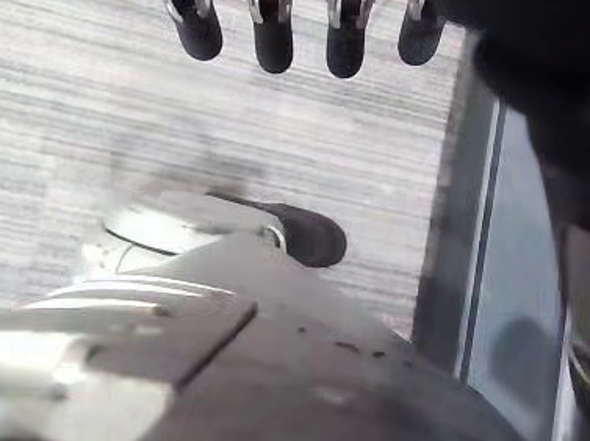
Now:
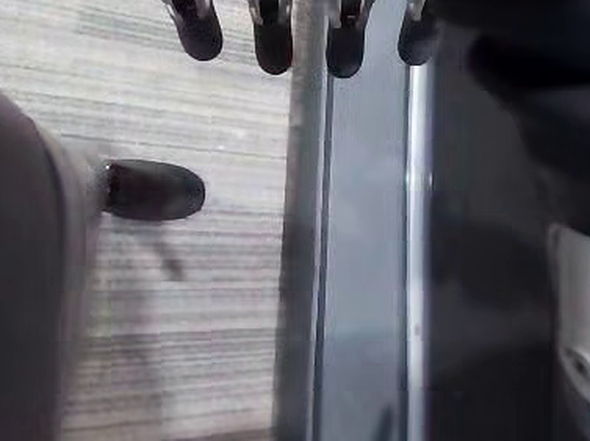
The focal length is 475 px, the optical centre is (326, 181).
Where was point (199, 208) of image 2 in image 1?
[340, 259]
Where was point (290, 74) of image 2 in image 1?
[442, 132]
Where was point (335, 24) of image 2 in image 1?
on the gripper
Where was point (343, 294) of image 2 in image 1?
[485, 381]
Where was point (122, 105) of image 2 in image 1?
[281, 153]
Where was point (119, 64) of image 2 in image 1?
[283, 114]
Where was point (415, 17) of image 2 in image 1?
on the gripper
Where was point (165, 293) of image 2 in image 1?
hidden
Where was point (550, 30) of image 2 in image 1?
on the gripper
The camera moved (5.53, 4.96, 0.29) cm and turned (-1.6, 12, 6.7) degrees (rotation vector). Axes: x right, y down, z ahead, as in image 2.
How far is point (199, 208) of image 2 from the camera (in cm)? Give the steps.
Match in image 1: (340, 259)
Lens distortion: small
With the camera's turn undone = (340, 259) rotated by (1.6, -12, -6.7) degrees = (248, 250)
Disparity in x = 248 - 199 = 49 px
Pixels from centre = 248 - 326 = -78 px
Depth = (focal length * move right - pixels from centre * move ahead) / disparity = (475 * 5.53 - (-78) * 0.29) / 49 = (2626.75 - (-22.62)) / 49 = 2649.37 / 49 = 54.1 cm
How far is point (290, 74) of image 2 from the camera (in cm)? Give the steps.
Match in image 1: (442, 132)
Lens distortion: small
With the camera's turn undone = (442, 132) rotated by (1.6, -12, -6.7) degrees = (334, 113)
Disparity in x = 334 - 290 = 44 px
Pixels from centre = 334 - 326 = 8 px
Depth = (focal length * move right - pixels from centre * move ahead) / disparity = (475 * 5.53 - 8 * 0.29) / 44 = (2626.75 - 2.32) / 44 = 2624.43 / 44 = 59.6 cm
